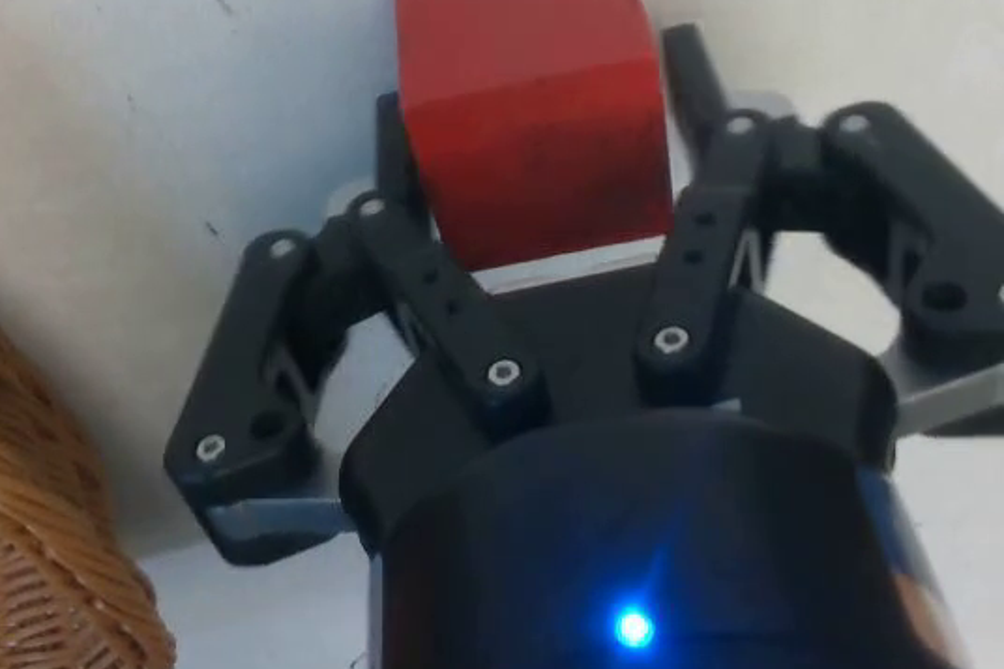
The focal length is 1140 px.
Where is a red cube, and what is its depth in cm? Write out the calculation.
Position in the image: (531, 89)
Opposite edges: (407, 125), (658, 74)
Size in the image = √((658 - 407)² + (125 - 74)²) = 256 px
Actual size ≈ 4.8 cm
Depth = focal length × actual size / size in the image = 1140 × 4.8 / 256 = 21.4 cm
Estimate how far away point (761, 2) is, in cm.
26.0
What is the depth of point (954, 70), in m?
0.28
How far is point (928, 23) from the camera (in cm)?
26.6
